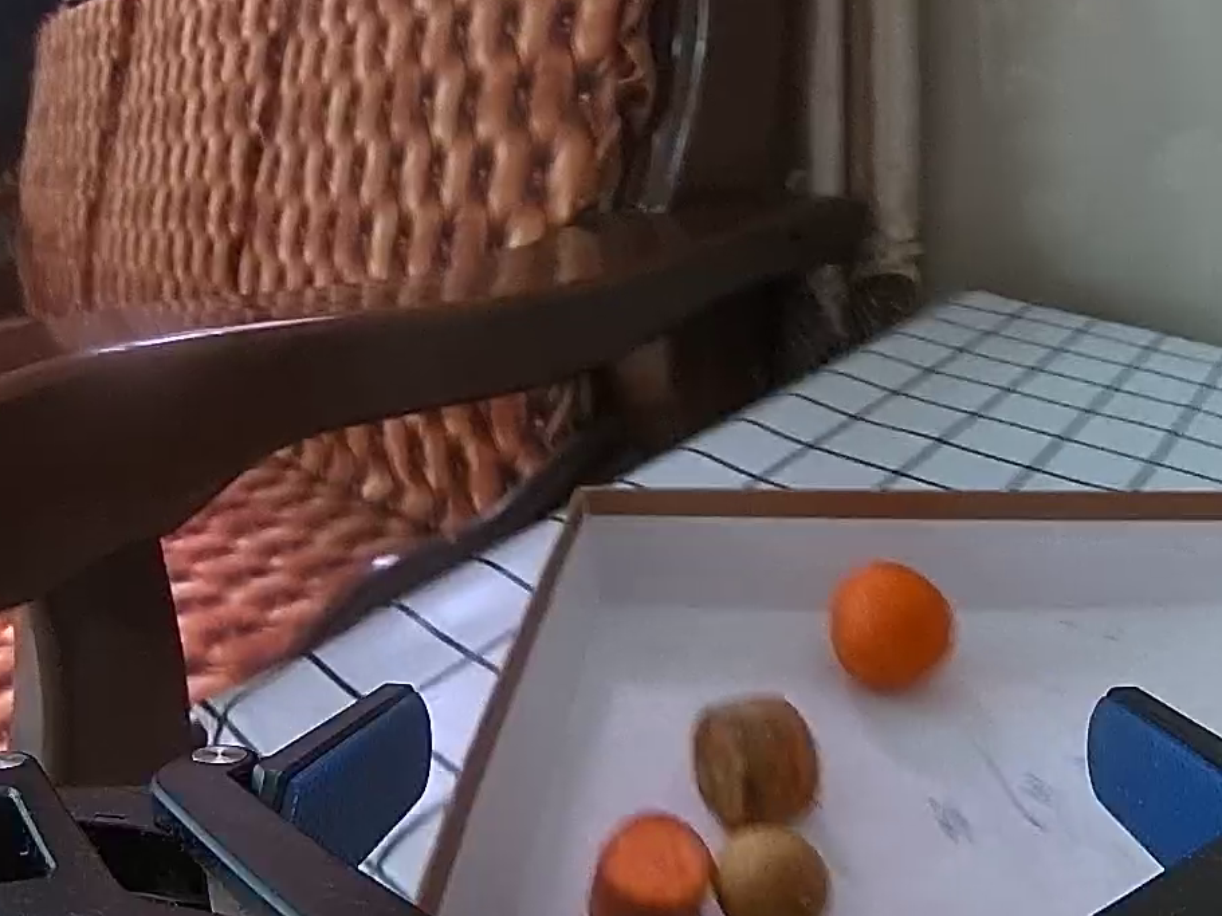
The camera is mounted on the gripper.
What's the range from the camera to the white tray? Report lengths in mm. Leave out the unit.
326
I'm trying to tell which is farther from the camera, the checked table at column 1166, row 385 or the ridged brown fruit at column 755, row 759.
checked table
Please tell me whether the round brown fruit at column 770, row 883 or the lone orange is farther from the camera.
lone orange
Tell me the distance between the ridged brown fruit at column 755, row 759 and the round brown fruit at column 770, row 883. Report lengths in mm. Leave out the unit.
38
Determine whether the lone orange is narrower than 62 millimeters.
yes
